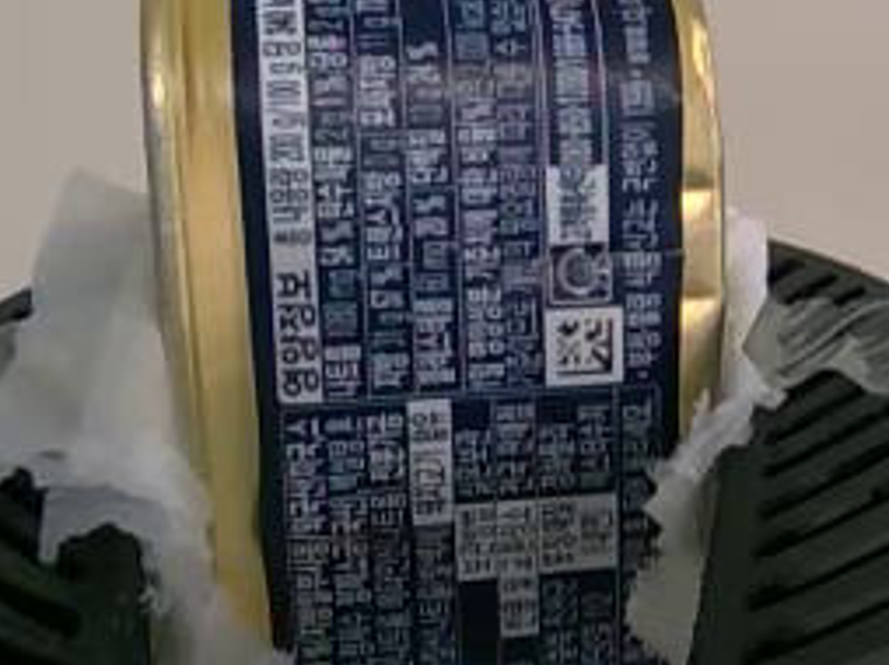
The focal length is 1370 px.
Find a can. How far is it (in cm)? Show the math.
Pixel: (439, 162)
Edge pixels: (183, 424), (713, 381)
Size in the image = √((713 - 183)² + (424 - 381)²) = 532 px
Real size ≈ 4.2 cm
Distance = focal length × real size / size in the image = 1370 × 4.2 / 532 = 10.8 cm
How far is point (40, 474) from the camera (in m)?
0.095
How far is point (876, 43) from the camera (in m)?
0.412
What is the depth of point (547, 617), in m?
0.113
